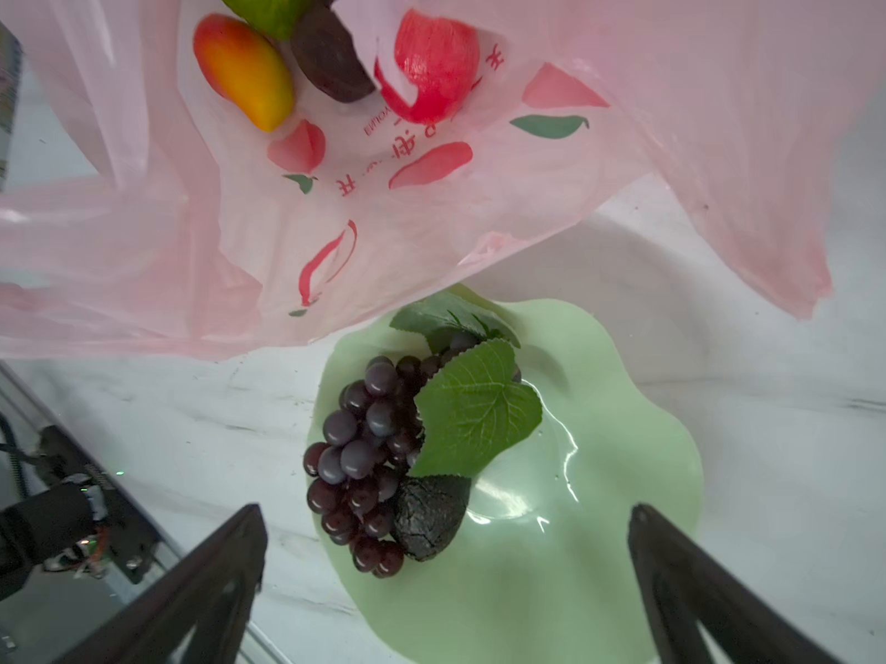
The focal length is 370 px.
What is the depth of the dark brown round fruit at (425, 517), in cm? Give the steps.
Actual span ≈ 4.2 cm
Edges: (395, 514), (462, 521)
Apparent span = √((462 − 395)² + (521 − 514)²) = 67 px
Depth = focal length × actual span ÷ apparent span = 370 × 4.2 ÷ 67 = 23.2 cm
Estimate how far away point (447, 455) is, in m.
0.185
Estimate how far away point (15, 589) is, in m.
0.347
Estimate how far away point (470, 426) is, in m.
0.187
